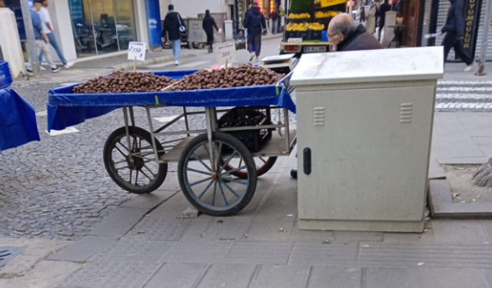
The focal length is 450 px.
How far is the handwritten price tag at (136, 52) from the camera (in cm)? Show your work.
Endpoints: (136, 41), (136, 60)
Real size ≈ 19.8 cm
Size in the image = 60 − 41 = 19 px
Depth = focal length × real size / size in the image = 450 × 19.8 / 19 = 468.9 cm
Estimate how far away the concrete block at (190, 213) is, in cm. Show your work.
Endpoints: (181, 214), (200, 213)
Real size ≈ 17.8 cm
Size in the image = √((200 − 181)² + (214 − 213)²) = 19 px
Depth = focal length × real size / size in the image = 450 × 17.8 / 19 = 421.6 cm
